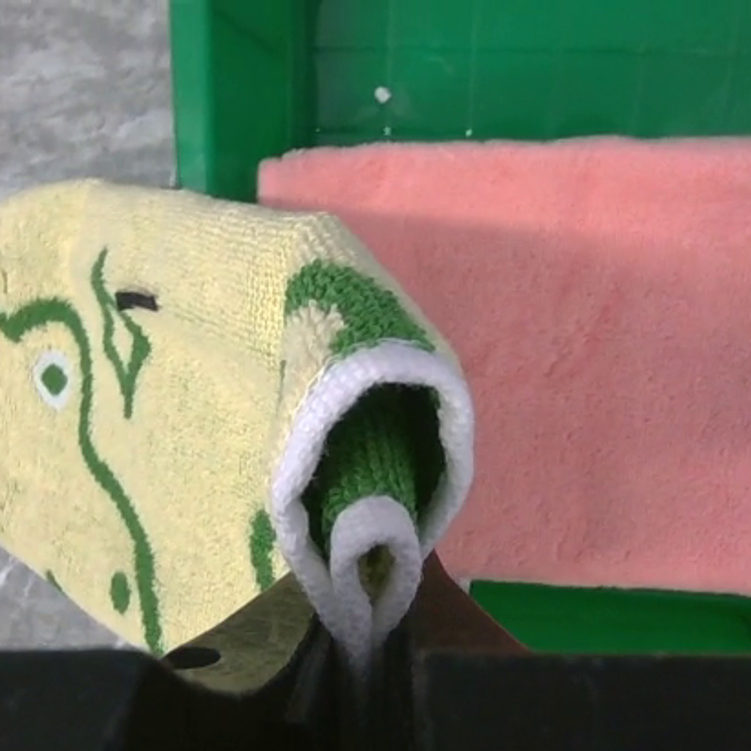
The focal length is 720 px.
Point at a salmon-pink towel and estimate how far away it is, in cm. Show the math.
Pixel: (711, 337)
Edge pixels: (616, 139), (616, 583)
Size in the image = 583 - 139 = 444 px
Actual size ≈ 12.6 cm
Depth = focal length * actual size / size in the image = 720 * 12.6 / 444 = 20.4 cm
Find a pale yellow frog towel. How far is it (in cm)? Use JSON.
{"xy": [220, 402], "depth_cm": 17.5}
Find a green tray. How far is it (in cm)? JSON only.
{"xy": [276, 77], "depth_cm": 22.5}
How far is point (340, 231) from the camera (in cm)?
13.1
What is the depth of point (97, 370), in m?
0.201
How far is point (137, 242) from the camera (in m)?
0.178
